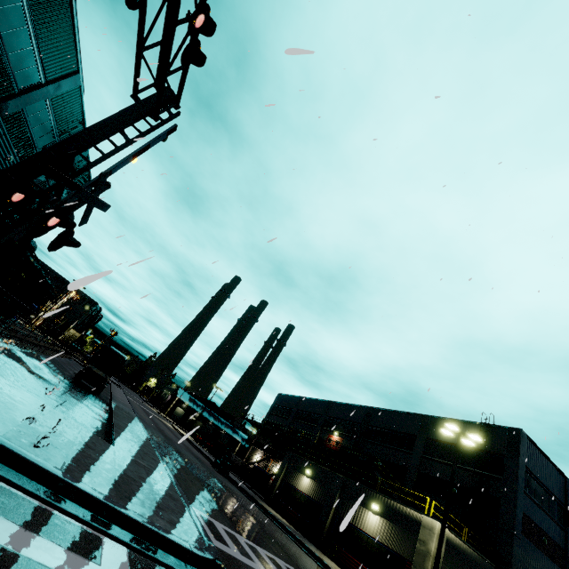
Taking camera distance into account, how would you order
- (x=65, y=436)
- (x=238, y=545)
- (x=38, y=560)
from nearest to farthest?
(x=38, y=560) → (x=65, y=436) → (x=238, y=545)

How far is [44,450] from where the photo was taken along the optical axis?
5.80 metres

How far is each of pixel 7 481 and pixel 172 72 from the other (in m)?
9.50

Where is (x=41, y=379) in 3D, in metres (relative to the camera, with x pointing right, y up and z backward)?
(-13.47, -5.25, -15.77)

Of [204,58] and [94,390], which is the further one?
[94,390]

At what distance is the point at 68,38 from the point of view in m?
17.0

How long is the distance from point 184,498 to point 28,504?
20.1ft

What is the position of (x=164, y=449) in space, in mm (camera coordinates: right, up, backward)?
(-8249, -11376, -19625)

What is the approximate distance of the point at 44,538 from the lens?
155 inches

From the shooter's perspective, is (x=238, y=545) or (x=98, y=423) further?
(x=98, y=423)

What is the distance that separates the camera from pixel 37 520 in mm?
4191

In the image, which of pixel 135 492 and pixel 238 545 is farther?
pixel 238 545

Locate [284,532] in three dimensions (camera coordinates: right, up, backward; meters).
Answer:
(0.03, -16.72, -19.14)

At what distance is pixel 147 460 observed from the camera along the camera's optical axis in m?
11.1

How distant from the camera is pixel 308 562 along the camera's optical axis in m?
15.1

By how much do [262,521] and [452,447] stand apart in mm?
19201

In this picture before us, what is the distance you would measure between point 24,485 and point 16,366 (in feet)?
38.9

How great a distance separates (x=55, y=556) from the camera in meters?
3.75

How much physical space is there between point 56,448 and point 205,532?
4.29 meters

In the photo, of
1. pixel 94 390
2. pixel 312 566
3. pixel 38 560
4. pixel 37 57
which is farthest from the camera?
pixel 94 390

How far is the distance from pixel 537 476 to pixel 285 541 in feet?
71.4

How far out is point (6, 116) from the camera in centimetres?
1759

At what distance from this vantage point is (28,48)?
15727mm
